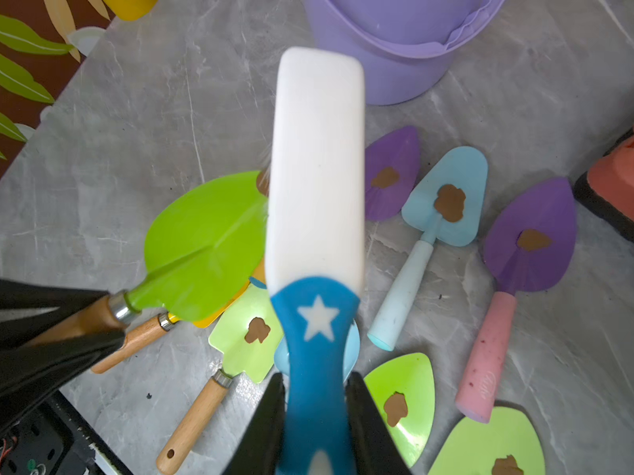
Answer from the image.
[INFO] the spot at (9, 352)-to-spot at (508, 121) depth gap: 18.2 cm.
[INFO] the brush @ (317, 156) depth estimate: 9.4 cm.
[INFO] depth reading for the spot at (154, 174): 35.7 cm.
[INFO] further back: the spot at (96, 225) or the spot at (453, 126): The spot at (96, 225).
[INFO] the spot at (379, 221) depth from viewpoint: 28.9 cm.
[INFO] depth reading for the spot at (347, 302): 8.4 cm.
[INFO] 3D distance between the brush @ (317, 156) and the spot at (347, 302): 4.8 cm.
